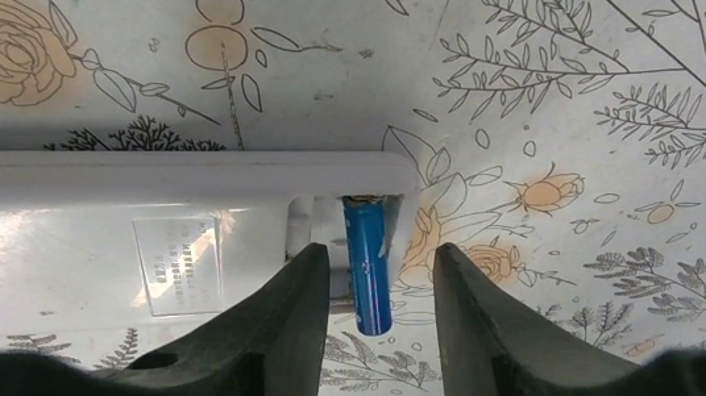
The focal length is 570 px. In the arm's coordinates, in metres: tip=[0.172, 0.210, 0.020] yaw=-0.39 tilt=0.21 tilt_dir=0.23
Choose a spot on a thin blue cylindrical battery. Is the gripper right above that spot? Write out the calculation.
Thin blue cylindrical battery: at (364, 211)
Where the gripper would land: (380, 255)
Error right in the picture ≈ -0.003 m
Error up in the picture ≈ 0.014 m
Picture right, in the arm's axes = (cos(yaw), sin(yaw)) = (cos(-0.39), sin(-0.39)) = (0.925, -0.380)
Picture up, in the arm's axes = (-sin(yaw), cos(yaw)) = (0.380, 0.925)
Move = error right × picture right + error up × picture up = -0.003 × (0.925, -0.380) + 0.014 × (0.380, 0.925) = (0.003, 0.014) m
Goal = tip + move = (0.172, 0.210) + (0.003, 0.014) = (0.175, 0.224) m
Length of the move = √(0.003² + 0.014²) = 0.014 m
Lined up (within 0.02 m)? 0.014 < 0.02, so yes
